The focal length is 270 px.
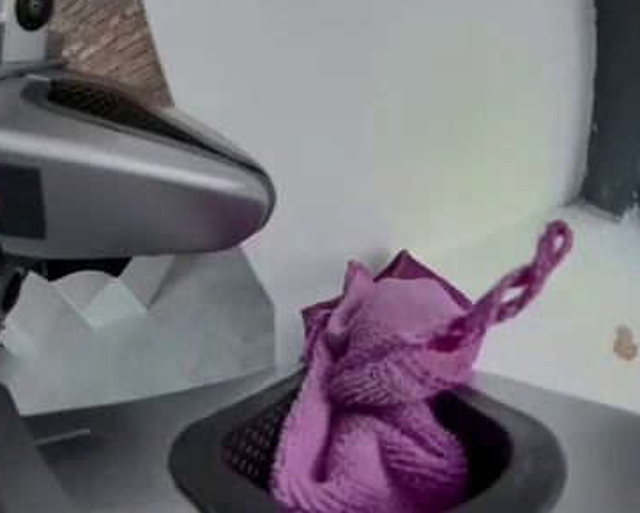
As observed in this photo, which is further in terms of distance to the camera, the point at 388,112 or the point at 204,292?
the point at 204,292

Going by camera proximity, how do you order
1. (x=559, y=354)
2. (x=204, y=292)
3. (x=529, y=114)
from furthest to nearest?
(x=204, y=292) > (x=529, y=114) > (x=559, y=354)

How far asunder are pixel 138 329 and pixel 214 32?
3.597 feet

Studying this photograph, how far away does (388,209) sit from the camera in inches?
5.59

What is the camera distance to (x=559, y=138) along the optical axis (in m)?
0.12

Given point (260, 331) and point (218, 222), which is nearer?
point (218, 222)

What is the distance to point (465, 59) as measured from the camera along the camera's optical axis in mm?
96

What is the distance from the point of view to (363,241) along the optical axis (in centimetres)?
15.3

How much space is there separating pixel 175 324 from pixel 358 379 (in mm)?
957

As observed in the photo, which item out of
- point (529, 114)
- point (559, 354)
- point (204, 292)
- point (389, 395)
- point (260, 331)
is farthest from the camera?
point (204, 292)

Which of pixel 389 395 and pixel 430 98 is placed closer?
pixel 389 395

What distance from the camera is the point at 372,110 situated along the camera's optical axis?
111 millimetres

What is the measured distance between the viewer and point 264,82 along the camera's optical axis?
101mm

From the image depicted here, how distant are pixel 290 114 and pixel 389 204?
0.07 metres

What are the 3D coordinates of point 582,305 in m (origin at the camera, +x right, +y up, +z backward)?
(0.134, -0.030, -0.098)

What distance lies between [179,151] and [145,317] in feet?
3.67

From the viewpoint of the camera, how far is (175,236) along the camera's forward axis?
72 mm

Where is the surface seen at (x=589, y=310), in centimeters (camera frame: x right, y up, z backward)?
(13.4, -3.3, -9.4)

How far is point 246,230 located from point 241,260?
0.97m

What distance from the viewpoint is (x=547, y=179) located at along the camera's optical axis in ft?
0.45

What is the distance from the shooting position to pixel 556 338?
0.314ft

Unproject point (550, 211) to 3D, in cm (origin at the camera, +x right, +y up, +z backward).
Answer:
(17.0, 3.0, -15.1)

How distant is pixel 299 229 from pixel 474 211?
0.356 ft
